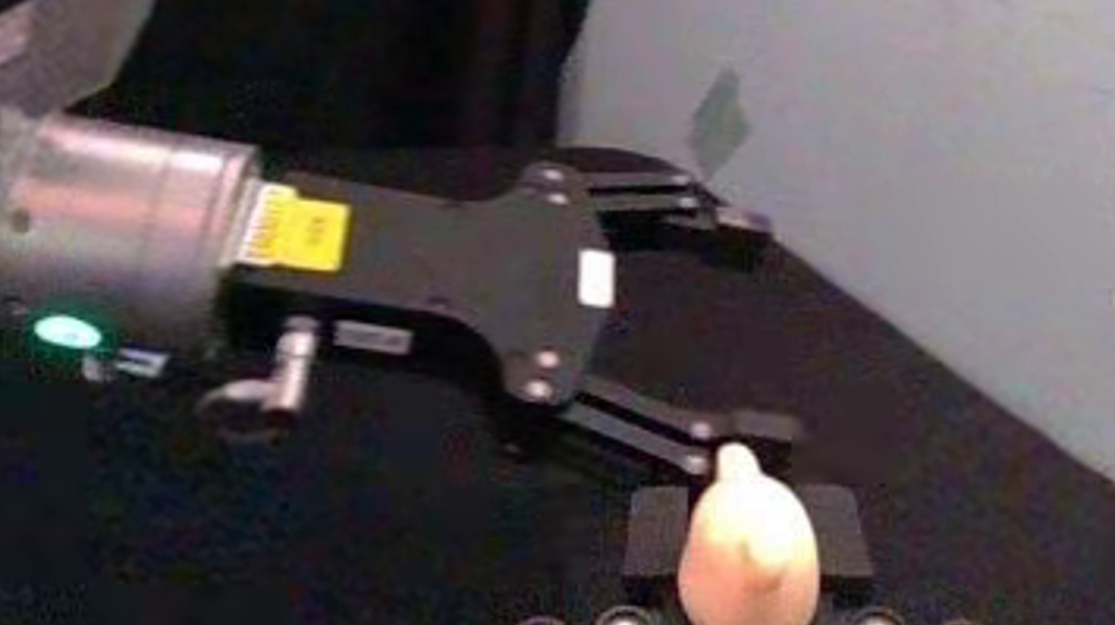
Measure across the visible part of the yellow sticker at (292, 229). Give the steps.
Real span ≈ 2.3 cm
Edges: (256, 222), (345, 240)
Span in the image = sqrt((345 - 256)^2 + (240 - 222)^2) = 91 px
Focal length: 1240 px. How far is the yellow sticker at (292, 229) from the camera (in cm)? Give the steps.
Distance from the camera = focal length * real span / span in the image = 1240 * 2.3 / 91 = 31.3 cm
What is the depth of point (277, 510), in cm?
42.9
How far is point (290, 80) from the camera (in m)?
0.93
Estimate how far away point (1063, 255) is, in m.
0.56
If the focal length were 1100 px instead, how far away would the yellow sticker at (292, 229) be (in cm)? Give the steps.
Distance from the camera = focal length * real span / span in the image = 1100 * 2.3 / 91 = 27.8 cm
